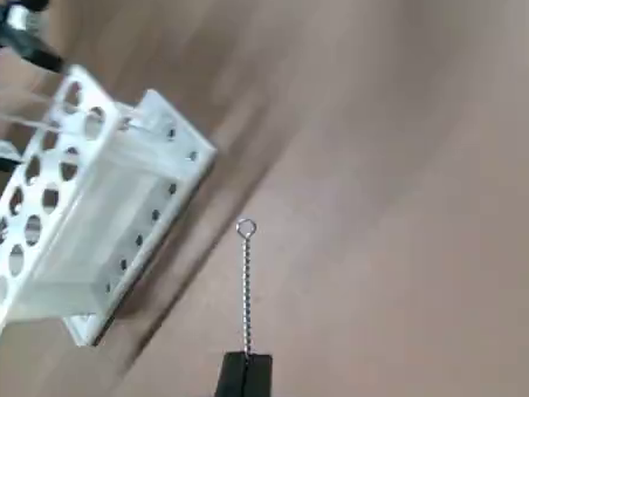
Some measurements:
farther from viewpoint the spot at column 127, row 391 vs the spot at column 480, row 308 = spot at column 127, row 391
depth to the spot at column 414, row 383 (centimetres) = 25.1
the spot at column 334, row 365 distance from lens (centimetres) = 28.0
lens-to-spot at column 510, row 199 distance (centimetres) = 23.9
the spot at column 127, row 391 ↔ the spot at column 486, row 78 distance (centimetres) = 35.6
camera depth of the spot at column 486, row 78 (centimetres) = 25.6
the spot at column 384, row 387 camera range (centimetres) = 26.0
